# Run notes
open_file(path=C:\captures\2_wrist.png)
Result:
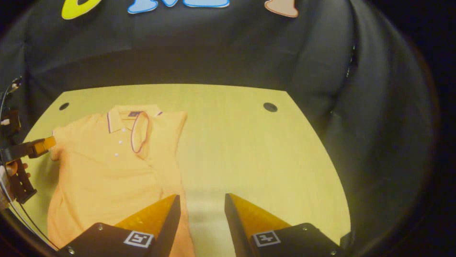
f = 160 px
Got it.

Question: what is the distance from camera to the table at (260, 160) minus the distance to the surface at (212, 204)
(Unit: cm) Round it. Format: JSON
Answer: {"value_cm": 11}

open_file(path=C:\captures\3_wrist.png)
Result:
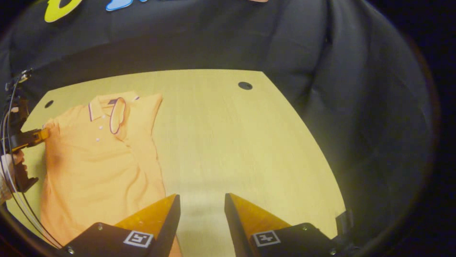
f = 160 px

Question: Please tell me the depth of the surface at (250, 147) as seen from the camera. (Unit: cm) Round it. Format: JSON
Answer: {"value_cm": 36}

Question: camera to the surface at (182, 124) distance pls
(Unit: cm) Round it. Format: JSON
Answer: {"value_cm": 37}

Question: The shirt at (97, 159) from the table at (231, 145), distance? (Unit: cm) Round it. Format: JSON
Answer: {"value_cm": 31}

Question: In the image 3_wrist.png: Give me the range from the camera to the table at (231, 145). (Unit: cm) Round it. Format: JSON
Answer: {"value_cm": 35}

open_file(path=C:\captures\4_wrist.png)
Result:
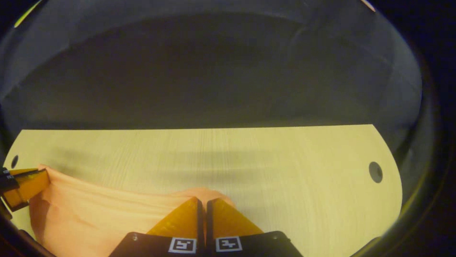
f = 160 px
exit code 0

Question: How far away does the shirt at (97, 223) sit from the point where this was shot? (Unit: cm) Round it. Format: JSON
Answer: {"value_cm": 10}

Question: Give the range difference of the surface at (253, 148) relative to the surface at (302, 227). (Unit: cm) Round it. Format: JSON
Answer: {"value_cm": 10}

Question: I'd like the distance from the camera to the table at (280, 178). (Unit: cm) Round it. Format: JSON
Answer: {"value_cm": 19}

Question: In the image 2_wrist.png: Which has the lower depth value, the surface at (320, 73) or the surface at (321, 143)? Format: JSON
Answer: {"value": "surface at (321, 143)"}

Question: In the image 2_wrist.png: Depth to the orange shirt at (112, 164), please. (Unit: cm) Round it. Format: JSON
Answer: {"value_cm": 27}

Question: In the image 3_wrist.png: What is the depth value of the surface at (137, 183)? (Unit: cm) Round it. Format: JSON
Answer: {"value_cm": 23}

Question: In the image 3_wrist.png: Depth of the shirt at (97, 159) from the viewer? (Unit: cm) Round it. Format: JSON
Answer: {"value_cm": 24}

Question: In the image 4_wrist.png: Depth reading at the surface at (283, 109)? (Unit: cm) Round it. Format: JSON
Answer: {"value_cm": 25}

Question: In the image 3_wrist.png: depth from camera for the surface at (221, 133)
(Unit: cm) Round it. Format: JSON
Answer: {"value_cm": 37}

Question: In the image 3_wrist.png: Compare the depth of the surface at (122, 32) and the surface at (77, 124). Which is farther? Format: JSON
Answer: {"value": "surface at (122, 32)"}

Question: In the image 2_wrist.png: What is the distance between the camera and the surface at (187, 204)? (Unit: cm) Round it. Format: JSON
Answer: {"value_cm": 25}

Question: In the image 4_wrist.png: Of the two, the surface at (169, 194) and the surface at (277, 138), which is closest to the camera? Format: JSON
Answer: {"value": "surface at (169, 194)"}

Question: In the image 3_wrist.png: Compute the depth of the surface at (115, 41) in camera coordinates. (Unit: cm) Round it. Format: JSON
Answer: {"value_cm": 38}

